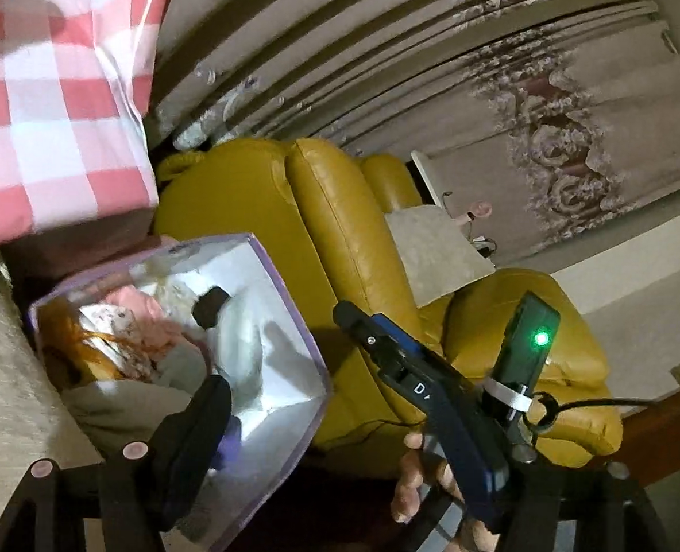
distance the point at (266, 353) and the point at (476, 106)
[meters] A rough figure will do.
1.57 meters

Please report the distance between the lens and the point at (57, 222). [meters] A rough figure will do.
0.19 meters

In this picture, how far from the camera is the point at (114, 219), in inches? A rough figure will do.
10 inches

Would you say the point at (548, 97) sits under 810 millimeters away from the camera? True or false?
false

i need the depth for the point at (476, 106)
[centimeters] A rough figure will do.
149 centimeters

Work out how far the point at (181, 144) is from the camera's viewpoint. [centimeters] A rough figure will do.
106 centimeters

